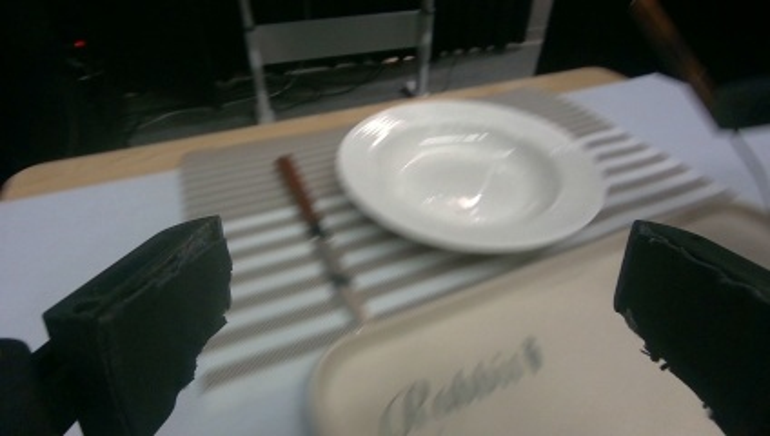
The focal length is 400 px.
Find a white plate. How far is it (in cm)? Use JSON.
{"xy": [463, 173], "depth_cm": 35.6}
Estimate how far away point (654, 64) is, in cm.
104.6
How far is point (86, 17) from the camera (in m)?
1.535
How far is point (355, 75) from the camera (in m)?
2.145
